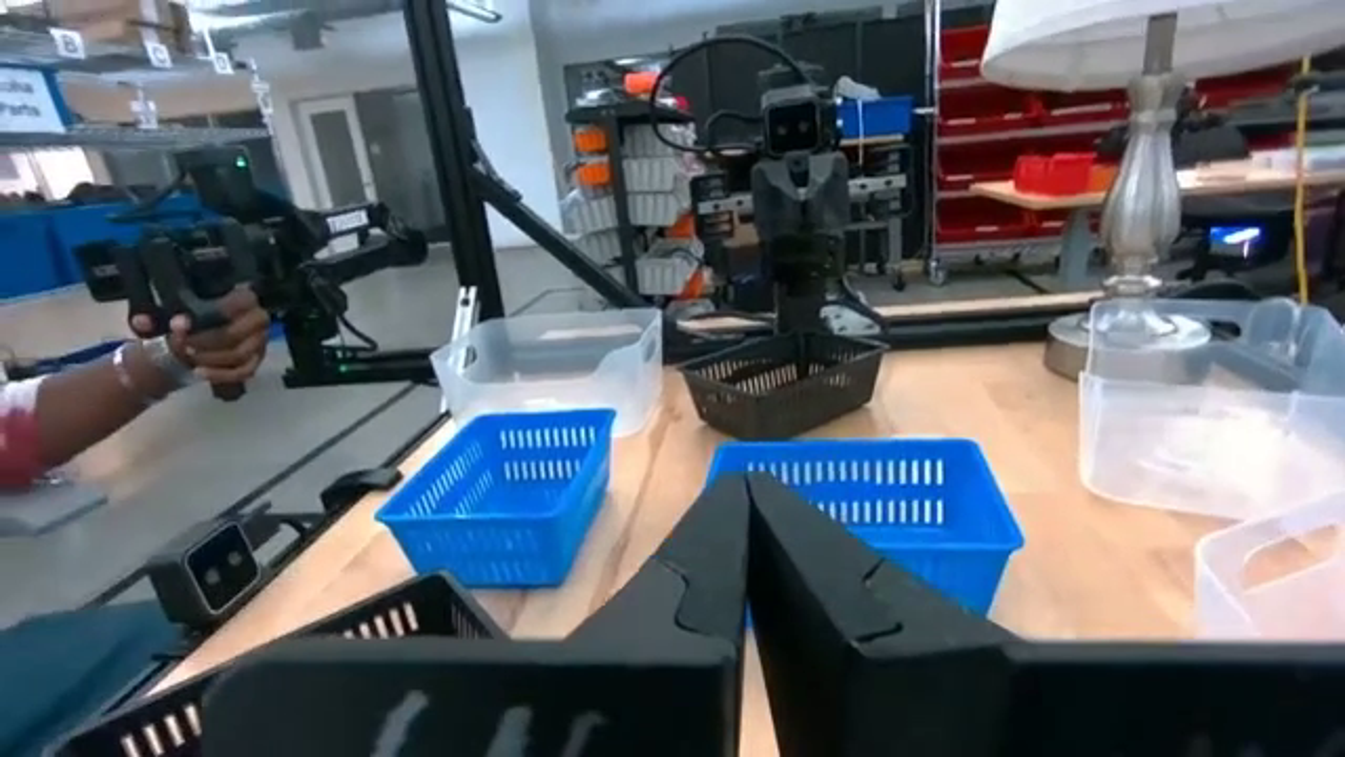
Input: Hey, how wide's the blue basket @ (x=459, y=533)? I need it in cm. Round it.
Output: 13 cm
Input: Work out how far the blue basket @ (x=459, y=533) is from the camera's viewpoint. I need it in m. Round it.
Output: 0.37 m
